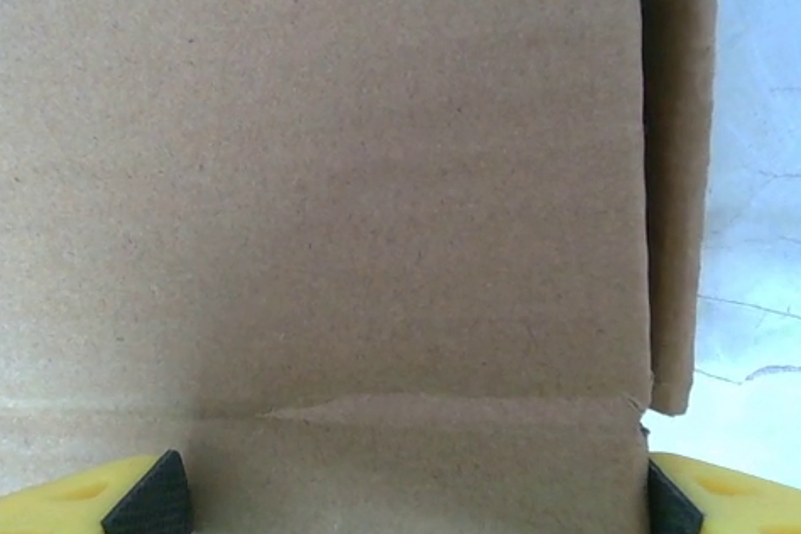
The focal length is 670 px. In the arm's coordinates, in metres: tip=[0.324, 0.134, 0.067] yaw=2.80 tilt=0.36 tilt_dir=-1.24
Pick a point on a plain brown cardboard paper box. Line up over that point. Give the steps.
Plain brown cardboard paper box: at (250, 159)
Spot straight below the gripper: (401, 489)
Error right in the image ≈ -0.017 m
Error up in the image ≈ 0.046 m
Image right, in the arm's axes = (cos(yaw), sin(yaw)) = (cos(2.80), sin(2.80)) = (-0.942, 0.335)
Image up, in the arm's axes = (-sin(yaw), cos(yaw)) = (-0.335, -0.942)
Move = error right × image right + error up × image up = -0.017 × (-0.942, 0.335) + 0.046 × (-0.335, -0.942) = (0.001, -0.049) m
Goal = tip + move = (0.324, 0.134) + (0.001, -0.049) = (0.325, 0.085) m
Distance to move = √(0.001² + (-0.049)²) = 0.049 m
Already lined up (within 0.02 m)? 0.049 ≥ 0.02, so no
